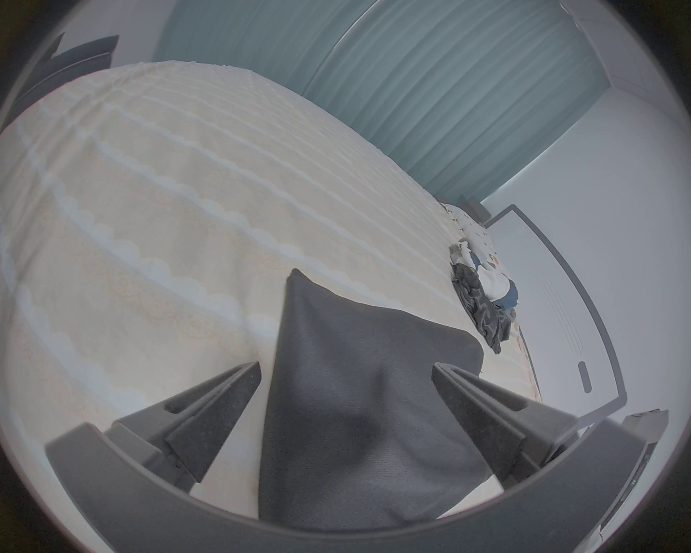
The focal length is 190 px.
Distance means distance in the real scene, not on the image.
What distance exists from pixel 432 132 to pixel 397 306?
152.4 centimetres

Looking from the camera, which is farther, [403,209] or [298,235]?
[403,209]

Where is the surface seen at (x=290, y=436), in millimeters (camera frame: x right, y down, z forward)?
(-31, 93, 85)

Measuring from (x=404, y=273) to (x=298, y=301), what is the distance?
195 millimetres

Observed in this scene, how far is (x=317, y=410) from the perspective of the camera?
0.104 meters

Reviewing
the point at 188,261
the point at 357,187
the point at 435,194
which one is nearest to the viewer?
the point at 188,261

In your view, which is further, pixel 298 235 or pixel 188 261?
pixel 298 235

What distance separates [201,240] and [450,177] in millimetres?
1770

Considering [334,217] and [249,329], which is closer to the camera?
[249,329]

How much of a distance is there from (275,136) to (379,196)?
264mm

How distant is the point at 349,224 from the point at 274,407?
9.31 inches

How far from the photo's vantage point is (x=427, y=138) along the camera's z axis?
1.135 meters

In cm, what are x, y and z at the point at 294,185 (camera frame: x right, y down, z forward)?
(-6.8, -12.4, 23.6)

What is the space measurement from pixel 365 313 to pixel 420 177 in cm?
159.4

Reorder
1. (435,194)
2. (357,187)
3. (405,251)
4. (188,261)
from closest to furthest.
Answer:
1. (188,261)
2. (405,251)
3. (357,187)
4. (435,194)

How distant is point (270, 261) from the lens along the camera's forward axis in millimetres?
154

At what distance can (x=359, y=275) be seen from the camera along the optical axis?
0.217 metres

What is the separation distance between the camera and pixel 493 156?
109.9 cm

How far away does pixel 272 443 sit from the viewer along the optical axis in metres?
0.079

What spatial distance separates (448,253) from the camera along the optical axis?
1.804 ft

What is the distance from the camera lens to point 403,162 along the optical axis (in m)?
1.310

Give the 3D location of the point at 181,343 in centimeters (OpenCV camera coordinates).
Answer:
(-9.6, 3.9, 8.4)

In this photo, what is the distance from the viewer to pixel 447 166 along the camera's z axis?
1.269 m
